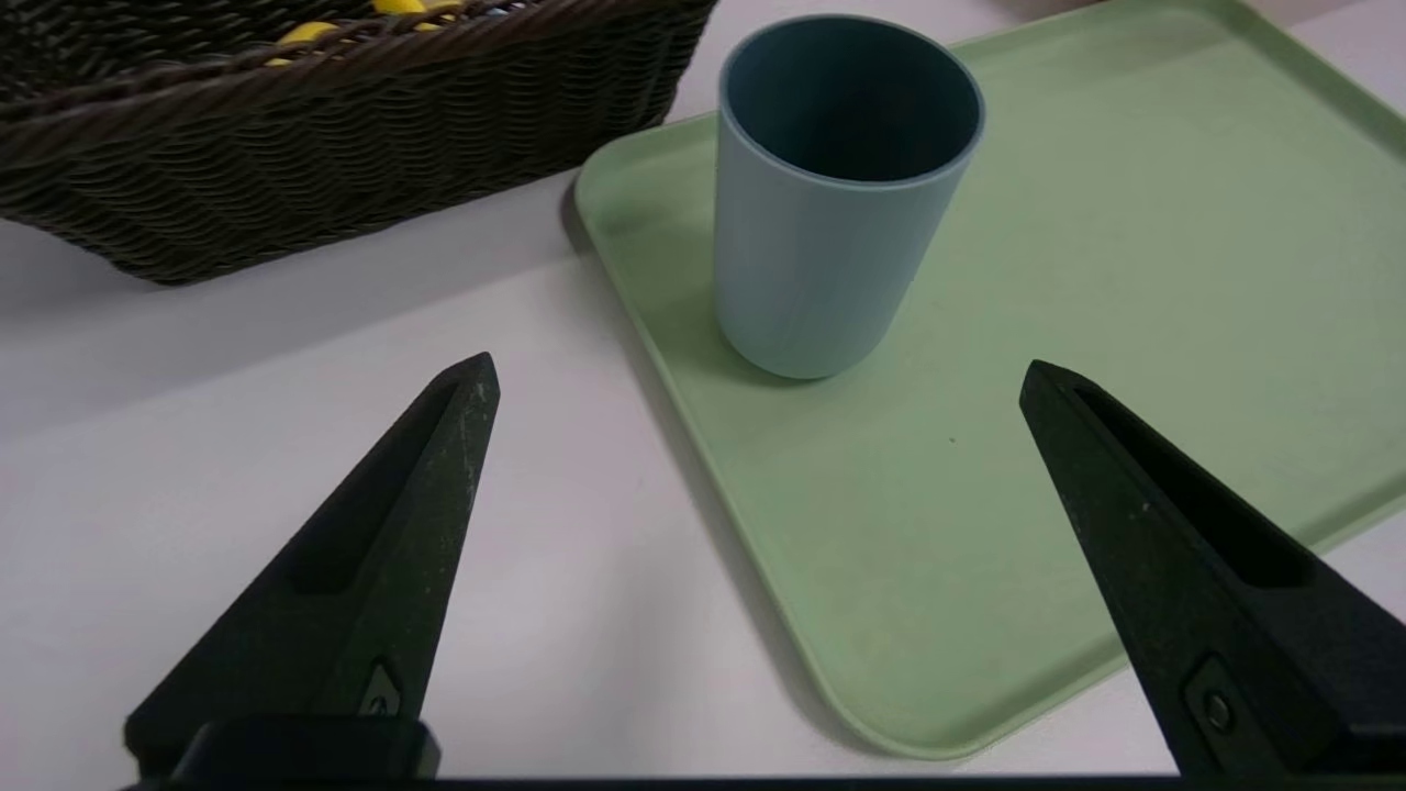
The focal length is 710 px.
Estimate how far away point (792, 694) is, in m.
0.215
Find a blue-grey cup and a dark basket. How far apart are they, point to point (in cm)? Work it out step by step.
Blue-grey cup: pixel (851, 119), depth ≈ 23.1 cm
Dark basket: pixel (202, 160), depth ≈ 22.6 cm
Gap in the image plane ≈ 21.1 cm
Depth gap = 23.1 - 22.6 = 0.5 cm
Distance = √(gap in the image plane² + depth gap²) = √(21.1² + 0.5²) = 21.1 cm
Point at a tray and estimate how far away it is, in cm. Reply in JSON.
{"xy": [1169, 245], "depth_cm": 30.9}
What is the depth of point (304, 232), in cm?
28.5
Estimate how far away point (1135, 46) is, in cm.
38.0
